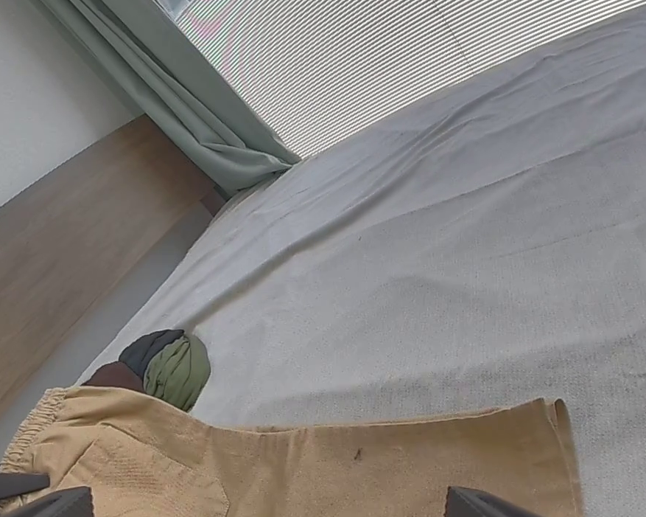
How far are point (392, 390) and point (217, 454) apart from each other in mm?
164

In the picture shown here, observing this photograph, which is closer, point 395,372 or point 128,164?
point 395,372

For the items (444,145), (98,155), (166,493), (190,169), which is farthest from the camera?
(190,169)

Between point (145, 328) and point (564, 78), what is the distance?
96.6 centimetres

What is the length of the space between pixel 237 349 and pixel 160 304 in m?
0.47

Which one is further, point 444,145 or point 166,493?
point 444,145

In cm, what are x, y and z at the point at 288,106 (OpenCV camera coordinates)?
(-10.7, -51.3, 125.6)

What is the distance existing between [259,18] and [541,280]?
1179 mm

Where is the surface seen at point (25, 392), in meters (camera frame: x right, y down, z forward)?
(-0.727, 0.319, 0.727)

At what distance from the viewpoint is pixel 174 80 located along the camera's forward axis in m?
1.18

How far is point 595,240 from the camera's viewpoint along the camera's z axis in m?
0.29

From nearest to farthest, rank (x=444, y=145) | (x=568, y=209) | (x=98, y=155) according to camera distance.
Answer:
(x=568, y=209) < (x=444, y=145) < (x=98, y=155)

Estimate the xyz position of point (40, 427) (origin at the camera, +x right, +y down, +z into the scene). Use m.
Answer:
(-0.248, 0.146, 0.260)

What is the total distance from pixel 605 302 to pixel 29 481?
453mm

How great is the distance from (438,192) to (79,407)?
19.66 inches

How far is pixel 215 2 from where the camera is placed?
3.595 ft

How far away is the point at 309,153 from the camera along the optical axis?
1338mm

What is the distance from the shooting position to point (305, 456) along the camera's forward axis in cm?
27.4

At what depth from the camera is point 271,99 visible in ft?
4.10

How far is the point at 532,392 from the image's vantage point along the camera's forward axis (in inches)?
8.74

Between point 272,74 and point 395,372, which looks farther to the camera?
point 272,74

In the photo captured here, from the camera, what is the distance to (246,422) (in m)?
0.36

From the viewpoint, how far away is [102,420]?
28.7 cm
